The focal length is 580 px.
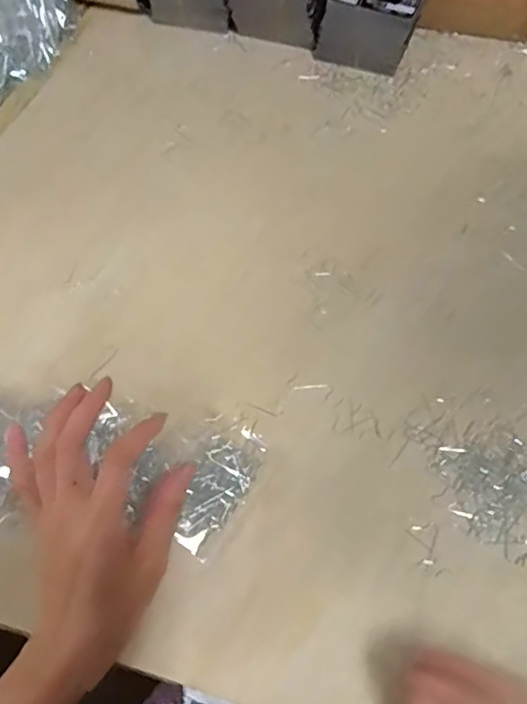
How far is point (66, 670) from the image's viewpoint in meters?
0.298

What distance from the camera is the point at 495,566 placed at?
39.4 centimetres

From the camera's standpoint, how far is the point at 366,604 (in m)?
0.368

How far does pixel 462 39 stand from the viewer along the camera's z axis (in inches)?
29.71

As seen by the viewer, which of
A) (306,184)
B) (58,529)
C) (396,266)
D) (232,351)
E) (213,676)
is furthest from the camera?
(306,184)

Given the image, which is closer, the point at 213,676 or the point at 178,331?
the point at 213,676

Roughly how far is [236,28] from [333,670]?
0.705 metres

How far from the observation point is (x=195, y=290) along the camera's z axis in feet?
1.664

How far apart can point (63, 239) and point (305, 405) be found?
10.44 inches

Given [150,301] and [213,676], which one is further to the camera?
[150,301]

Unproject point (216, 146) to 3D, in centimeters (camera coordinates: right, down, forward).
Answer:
(-5.0, -21.5, 61.7)

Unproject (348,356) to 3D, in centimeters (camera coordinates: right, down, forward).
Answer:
(6.7, 0.4, 47.3)

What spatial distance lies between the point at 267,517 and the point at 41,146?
443 millimetres

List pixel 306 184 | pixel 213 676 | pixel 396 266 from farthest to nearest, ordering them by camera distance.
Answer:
pixel 306 184 → pixel 396 266 → pixel 213 676

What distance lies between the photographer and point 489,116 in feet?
2.167

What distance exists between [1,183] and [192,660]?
0.461 meters

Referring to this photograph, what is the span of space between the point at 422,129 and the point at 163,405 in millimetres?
424

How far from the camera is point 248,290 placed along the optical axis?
51.3 cm

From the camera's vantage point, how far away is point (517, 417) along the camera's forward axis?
0.452 m

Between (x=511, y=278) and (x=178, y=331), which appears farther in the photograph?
(x=511, y=278)

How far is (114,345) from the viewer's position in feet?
1.529

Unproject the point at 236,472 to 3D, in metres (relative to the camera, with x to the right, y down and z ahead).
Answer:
(-0.020, 0.085, 0.409)

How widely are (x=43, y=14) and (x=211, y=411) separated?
21.04 inches
